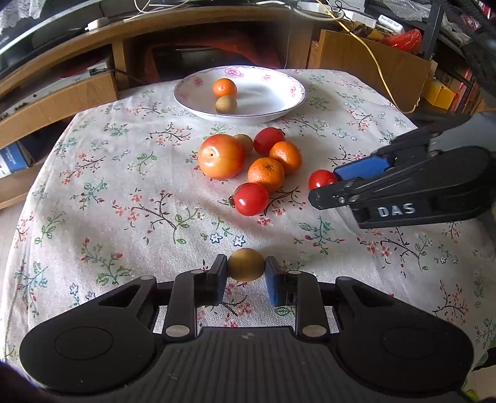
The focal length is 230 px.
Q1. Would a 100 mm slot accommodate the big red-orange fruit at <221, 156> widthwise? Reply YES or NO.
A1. YES

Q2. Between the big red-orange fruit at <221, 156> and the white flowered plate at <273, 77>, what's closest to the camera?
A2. Should be the big red-orange fruit.

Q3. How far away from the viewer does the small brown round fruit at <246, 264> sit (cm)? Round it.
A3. Roughly 14 cm.

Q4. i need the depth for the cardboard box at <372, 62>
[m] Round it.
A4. Close to 0.42 m.

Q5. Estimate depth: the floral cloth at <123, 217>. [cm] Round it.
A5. I'd say 19 cm.

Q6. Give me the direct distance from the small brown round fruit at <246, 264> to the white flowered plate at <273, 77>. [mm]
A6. ~320 mm

